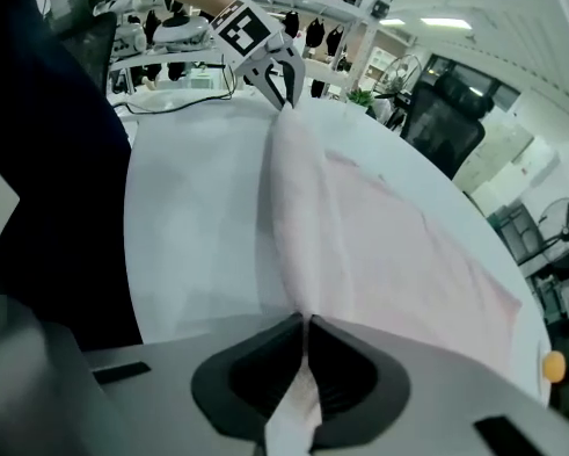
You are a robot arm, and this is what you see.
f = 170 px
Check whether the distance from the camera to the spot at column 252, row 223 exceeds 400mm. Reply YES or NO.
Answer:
NO.
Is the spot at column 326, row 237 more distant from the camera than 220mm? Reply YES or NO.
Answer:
NO.
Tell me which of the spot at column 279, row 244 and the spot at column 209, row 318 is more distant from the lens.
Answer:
The spot at column 279, row 244.
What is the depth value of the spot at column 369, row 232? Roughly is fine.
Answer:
186mm.
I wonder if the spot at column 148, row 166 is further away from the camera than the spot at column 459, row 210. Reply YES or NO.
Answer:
NO.
